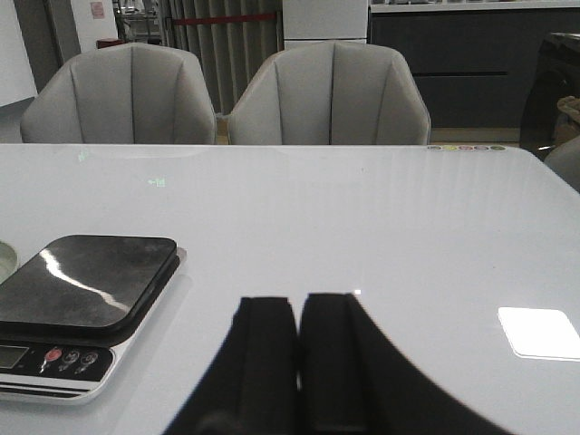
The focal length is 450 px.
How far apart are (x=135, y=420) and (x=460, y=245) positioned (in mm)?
380

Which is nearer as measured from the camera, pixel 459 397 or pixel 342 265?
pixel 459 397

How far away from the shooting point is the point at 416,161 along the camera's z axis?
0.769 metres

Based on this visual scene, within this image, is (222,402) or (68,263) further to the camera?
(68,263)

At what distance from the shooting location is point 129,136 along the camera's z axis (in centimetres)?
122.6

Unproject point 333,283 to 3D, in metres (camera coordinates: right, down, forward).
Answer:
(0.047, 0.077, 0.453)

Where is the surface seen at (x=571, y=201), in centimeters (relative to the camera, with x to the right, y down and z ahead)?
(38.5, -0.7, 61.0)

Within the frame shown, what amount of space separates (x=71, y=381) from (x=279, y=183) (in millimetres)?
442

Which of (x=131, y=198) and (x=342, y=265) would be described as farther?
(x=131, y=198)

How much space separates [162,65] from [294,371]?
119.0 cm

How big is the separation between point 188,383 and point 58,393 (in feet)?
0.285

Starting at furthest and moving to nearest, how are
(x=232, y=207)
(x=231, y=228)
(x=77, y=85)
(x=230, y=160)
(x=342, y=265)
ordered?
(x=77, y=85) → (x=230, y=160) → (x=232, y=207) → (x=231, y=228) → (x=342, y=265)

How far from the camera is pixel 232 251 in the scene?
1.685ft

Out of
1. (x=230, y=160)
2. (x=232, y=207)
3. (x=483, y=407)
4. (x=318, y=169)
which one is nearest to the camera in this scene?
(x=483, y=407)

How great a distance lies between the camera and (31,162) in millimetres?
836

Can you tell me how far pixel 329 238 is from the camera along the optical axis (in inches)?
21.12

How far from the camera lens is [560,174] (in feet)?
2.356

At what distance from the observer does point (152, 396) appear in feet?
1.074

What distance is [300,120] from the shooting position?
1.154 m

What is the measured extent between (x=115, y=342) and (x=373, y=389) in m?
0.315

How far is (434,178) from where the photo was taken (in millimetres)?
695

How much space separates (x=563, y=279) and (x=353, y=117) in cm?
74.9

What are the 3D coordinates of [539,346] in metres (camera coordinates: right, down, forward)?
(0.205, 0.113, 0.365)
